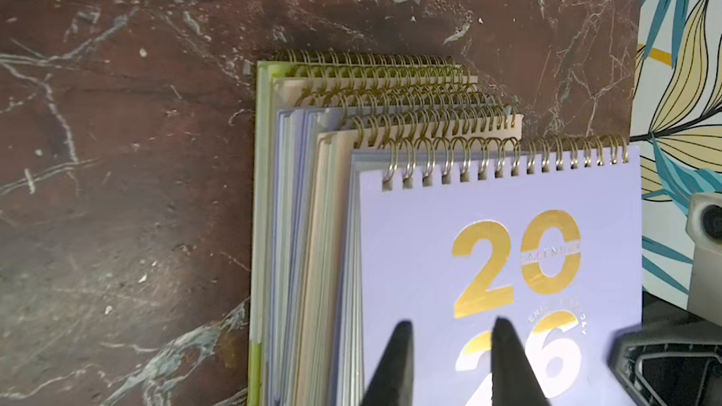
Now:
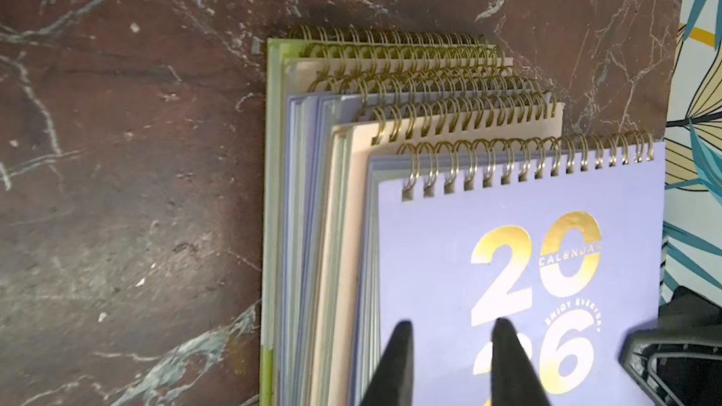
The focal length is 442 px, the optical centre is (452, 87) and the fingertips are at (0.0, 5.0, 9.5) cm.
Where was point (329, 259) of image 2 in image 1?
[315, 256]
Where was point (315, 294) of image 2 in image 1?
[302, 289]
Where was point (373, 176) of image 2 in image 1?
[354, 167]
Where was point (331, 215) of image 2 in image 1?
[316, 215]
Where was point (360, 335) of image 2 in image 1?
[342, 324]
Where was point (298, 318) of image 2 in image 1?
[286, 312]
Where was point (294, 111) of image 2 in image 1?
[283, 122]
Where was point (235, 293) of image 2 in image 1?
[226, 291]
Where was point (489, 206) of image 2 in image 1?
[467, 200]
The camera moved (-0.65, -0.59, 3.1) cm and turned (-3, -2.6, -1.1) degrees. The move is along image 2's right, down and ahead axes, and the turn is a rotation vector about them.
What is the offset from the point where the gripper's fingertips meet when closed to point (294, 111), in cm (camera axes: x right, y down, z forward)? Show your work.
In image 1: (283, 122)
Lens distortion: small
Corrected for the turn = (283, 122) rotated by (3, 2.6, 1.1) degrees = (306, 95)
Shift in y = 95 - 111 = -16 px
Pixels from centre = 95 - 87 = 8 px
Depth = (focal length * move down - pixels from centre * move ahead) / shift = (442 * (-0.59) - 8 * 3.1) / (-16) = (-260.78 - 24.8) / (-16) = -285.58 / (-16) = 17.8 cm
Right of the camera = (x - centre x) * depth / focal length = (294 - 452) * 17.8 / 442 = -6.4 cm
Down from the camera = (y - centre y) * depth / focal length = (111 - 87) * 17.8 / 442 = 1.0 cm
Offset = (right, down, depth) - fingertips = (-6.4, 1.0, 17.8) - (0.0, 5.0, 9.5) = (-6.4, -4.0, 8.3) cm
Is that point where the fingertips would close? no
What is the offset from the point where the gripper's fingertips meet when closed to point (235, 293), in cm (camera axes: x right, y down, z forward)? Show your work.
In image 1: (226, 291)
Lens distortion: small
Corrected for the turn = (226, 291) rotated by (3, 2.6, 1.1) degrees = (252, 256)
Shift in y = 256 - 293 = -37 px
Pixels from centre = 256 - 87 = 169 px
Depth = (focal length * move down - pixels from centre * move ahead) / shift = (442 * (-0.59) - 169 * 3.1) / (-37) = (-260.78 - 523.9) / (-37) = -784.68 / (-37) = 21.2 cm
Right of the camera: about -10.4 cm
Down from the camera: about 9.3 cm
Offset = (right, down, depth) - fingertips = (-10.4, 9.3, 21.2) - (0.0, 5.0, 9.5) = (-10.4, 4.3, 11.7) cm
Is that point where the fingertips would close? no
